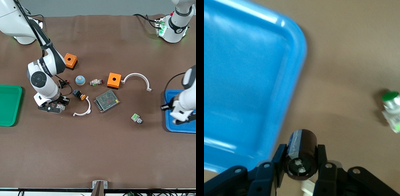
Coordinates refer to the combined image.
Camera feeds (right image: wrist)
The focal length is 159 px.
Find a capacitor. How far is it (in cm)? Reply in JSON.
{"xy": [301, 154], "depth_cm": 13.2}
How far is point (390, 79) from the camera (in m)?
0.24
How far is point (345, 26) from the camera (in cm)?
21.6
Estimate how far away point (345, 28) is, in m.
0.22
